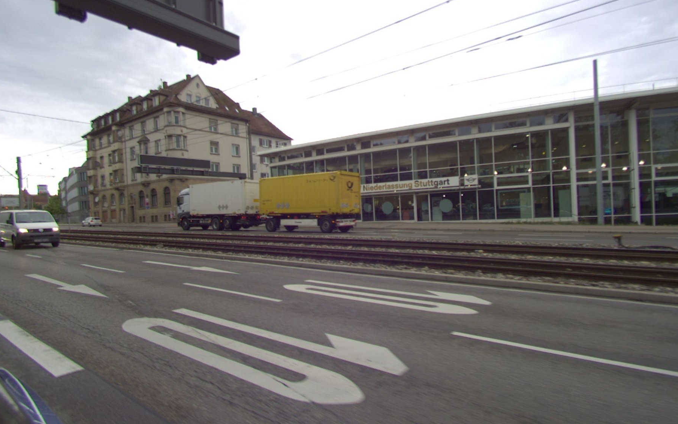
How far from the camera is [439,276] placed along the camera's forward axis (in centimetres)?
859

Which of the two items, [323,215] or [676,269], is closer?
[676,269]

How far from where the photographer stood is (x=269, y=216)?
90.4ft

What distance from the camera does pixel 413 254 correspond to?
12.4 m

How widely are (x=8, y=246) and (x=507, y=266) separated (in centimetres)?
2311

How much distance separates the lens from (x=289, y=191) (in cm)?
2639

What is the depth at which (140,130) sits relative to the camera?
186 ft

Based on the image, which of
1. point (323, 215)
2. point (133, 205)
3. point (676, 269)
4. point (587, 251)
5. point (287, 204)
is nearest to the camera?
point (676, 269)

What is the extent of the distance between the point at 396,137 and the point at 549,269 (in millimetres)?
26096

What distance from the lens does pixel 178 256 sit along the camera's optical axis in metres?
14.4

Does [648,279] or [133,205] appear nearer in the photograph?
[648,279]

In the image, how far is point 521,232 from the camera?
23.3m

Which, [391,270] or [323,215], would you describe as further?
[323,215]

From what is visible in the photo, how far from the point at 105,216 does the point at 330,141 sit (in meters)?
50.0

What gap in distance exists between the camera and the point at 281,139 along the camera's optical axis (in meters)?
69.3

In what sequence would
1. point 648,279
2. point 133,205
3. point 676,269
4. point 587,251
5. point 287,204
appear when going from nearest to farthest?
point 648,279 → point 676,269 → point 587,251 → point 287,204 → point 133,205

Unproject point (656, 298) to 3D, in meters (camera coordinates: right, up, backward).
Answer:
(5.10, -1.35, -6.22)

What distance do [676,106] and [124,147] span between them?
220ft

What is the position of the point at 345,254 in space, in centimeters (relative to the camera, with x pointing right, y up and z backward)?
(23, -138, -1243)

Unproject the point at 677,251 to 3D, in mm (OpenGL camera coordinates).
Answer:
(9878, -1131, -11288)

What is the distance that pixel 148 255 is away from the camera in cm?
1524

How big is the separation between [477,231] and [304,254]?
1537cm

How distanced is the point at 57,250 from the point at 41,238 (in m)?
1.93
